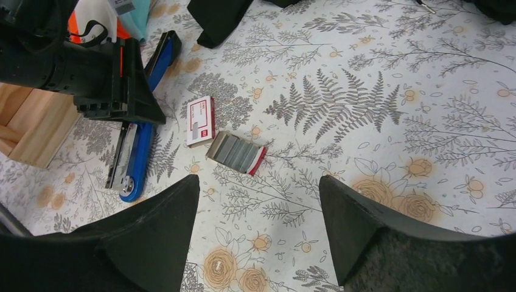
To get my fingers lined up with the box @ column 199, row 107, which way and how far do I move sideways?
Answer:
Left 8.4 cm.
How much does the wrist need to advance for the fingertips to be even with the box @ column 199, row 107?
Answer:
19.7 cm.
